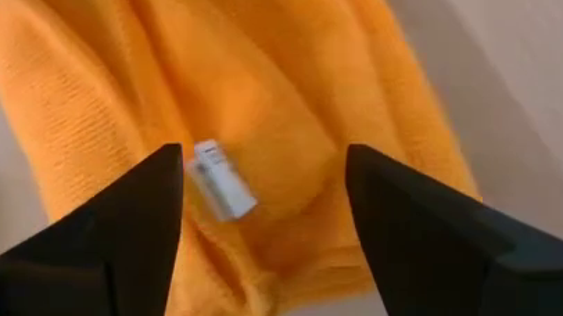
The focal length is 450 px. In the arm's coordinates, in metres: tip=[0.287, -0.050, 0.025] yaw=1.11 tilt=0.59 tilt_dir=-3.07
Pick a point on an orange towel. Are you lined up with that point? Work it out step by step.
Orange towel: pixel (189, 27)
Spot straight below the gripper: (280, 169)
Gap right in the image ≈ -0.024 m
Gap up in the image ≈ 0.039 m
Image right, in the arm's axes = (cos(yaw), sin(yaw)) = (cos(1.11), sin(1.11)) = (0.445, 0.896)
Image up, in the arm's axes = (-sin(yaw), cos(yaw)) = (-0.896, 0.445)
Move = gap right · image right + gap up · image up = -0.024 · (0.445, 0.896) + 0.039 · (-0.896, 0.445) = (-0.046, -0.004) m
New position = tip + move = (0.287, -0.050) + (-0.046, -0.004) = (0.241, -0.054) m
Distance to move = √((-0.046)² + (-0.004)²) = 0.046 m
Lined up (within 0.02 m)? 0.046 ≥ 0.02, so no
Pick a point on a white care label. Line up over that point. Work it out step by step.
White care label: pixel (219, 182)
Spot straight below the gripper: (280, 169)
Gap right in the image ≈ -0.016 m
Gap up in the image ≈ -0.004 m
Image right, in the arm's axes = (cos(yaw), sin(yaw)) = (cos(1.11), sin(1.11)) = (0.445, 0.896)
Image up, in the arm's axes = (-sin(yaw), cos(yaw)) = (-0.896, 0.445)
Move = gap right · image right + gap up · image up = -0.016 · (0.445, 0.896) + (-0.004) · (-0.896, 0.445) = (-0.004, -0.016) m
New position = tip + move = (0.287, -0.050) + (-0.004, -0.016) = (0.283, -0.066) m
Distance to move = √((-0.004)² + (-0.016)²) = 0.016 m
Lined up already (within 0.02 m)? 0.016 < 0.02, so yes
